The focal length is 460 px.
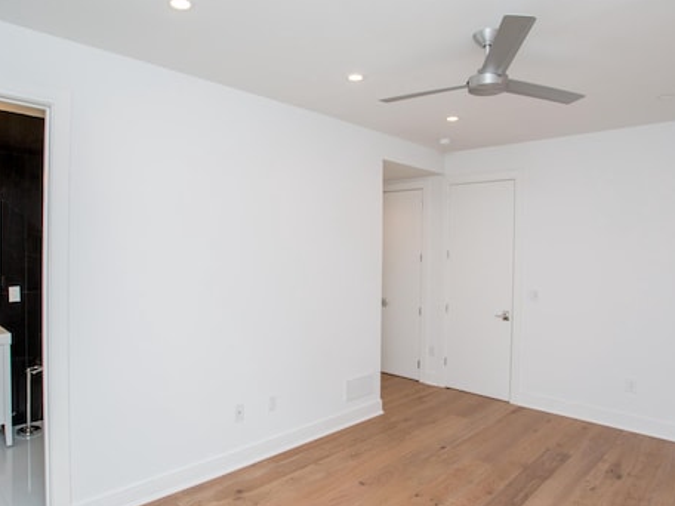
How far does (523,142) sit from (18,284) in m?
4.92

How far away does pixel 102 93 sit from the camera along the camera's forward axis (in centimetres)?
255

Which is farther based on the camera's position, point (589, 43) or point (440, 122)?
point (440, 122)

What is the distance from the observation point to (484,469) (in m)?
3.30

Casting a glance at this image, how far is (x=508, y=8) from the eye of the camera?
2.09 meters

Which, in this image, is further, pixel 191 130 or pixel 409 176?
pixel 409 176

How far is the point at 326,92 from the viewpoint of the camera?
3255 millimetres

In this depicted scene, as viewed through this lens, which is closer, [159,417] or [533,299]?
[159,417]

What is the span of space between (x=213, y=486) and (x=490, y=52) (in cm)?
294

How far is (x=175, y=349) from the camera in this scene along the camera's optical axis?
9.39 feet

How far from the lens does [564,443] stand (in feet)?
12.6

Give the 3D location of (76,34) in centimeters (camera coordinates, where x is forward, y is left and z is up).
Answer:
(235, 136, 113)

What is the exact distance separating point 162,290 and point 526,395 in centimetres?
375

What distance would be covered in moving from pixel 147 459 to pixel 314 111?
9.03 ft

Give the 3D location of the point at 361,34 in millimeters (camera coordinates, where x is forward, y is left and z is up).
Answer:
(2373, -119, 1107)

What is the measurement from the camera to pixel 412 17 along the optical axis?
219 cm

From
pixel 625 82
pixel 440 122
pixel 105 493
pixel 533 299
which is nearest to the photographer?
pixel 105 493

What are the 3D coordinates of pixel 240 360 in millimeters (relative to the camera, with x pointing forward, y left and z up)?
(3238, 691, -760)

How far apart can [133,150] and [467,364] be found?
4037mm

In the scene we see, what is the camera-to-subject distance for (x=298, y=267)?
3640 millimetres

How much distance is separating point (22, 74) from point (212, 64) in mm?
990

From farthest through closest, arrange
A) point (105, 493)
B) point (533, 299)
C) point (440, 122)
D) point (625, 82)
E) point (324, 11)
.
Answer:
point (533, 299) > point (440, 122) > point (625, 82) > point (105, 493) > point (324, 11)

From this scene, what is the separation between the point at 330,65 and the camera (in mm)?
2768
